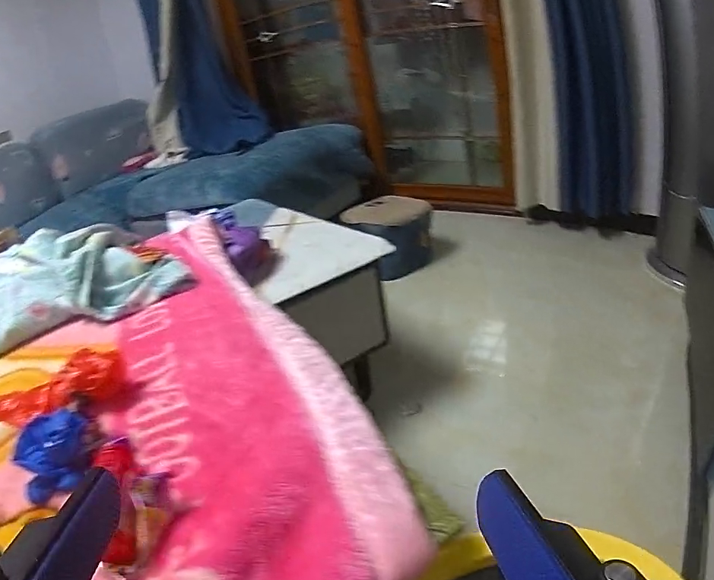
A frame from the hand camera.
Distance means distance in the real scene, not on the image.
Q: How far is it from pixel (31, 93) over to pixel (499, 195)?
A: 9.9 feet
Q: How far is it from pixel (27, 172) over to pixel (459, 128)?
A: 8.1 feet
Q: How far is it from pixel (496, 226) over to pixel (458, 93)?
A: 2.4 feet
Q: How much distance separates the camera from pixel (459, 128)?
A: 7.6 feet
Q: Is pixel (496, 226) more than 3 feet from where the picture was taken? Reply YES or NO.
A: YES
Q: Range to pixel (458, 93)?
A: 7.3 feet
Q: Depth comparison between pixel (286, 244) and pixel (27, 172): which is farther?
A: Pixel (27, 172)
